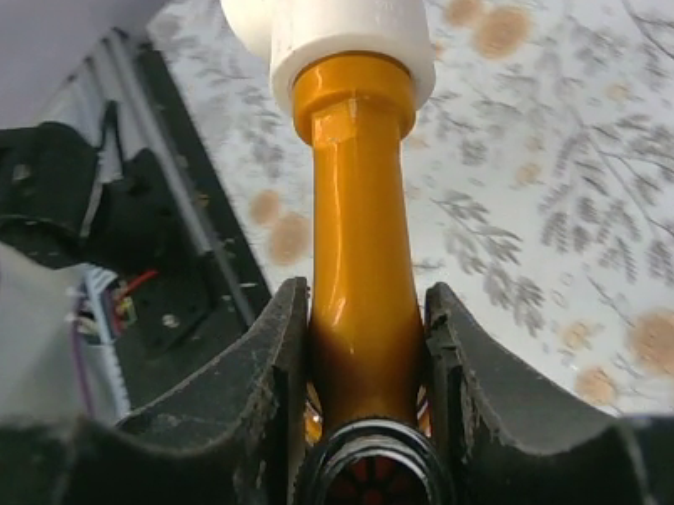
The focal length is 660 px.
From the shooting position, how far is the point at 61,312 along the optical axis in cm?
60.2

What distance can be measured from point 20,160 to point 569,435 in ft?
1.45

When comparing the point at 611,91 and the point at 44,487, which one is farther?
the point at 611,91

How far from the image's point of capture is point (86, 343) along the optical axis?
0.56m

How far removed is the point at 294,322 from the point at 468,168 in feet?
0.98

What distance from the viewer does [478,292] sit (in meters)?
0.37

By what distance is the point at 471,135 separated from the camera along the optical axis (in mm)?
404

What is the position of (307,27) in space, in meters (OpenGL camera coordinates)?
(-0.006, 0.047, -0.136)

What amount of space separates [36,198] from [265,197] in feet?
0.51

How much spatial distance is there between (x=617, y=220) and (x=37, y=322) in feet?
1.69

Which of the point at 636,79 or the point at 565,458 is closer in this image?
the point at 565,458

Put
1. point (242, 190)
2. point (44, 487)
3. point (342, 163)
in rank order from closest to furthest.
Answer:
point (44, 487), point (342, 163), point (242, 190)

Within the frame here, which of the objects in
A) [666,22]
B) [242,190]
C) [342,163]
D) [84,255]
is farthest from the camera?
[242,190]

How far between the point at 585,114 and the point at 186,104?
0.37m

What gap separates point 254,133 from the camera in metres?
0.53

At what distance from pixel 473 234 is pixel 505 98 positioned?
89 millimetres

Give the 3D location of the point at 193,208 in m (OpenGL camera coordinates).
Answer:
(-0.117, 0.036, -0.547)

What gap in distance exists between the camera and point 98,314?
57.2cm

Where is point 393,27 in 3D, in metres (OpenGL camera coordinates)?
(0.012, 0.048, -0.136)

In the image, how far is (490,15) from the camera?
0.42 meters

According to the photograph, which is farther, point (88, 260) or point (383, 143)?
point (88, 260)

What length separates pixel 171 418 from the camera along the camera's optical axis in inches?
3.08

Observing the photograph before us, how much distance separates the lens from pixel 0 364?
24.93 inches
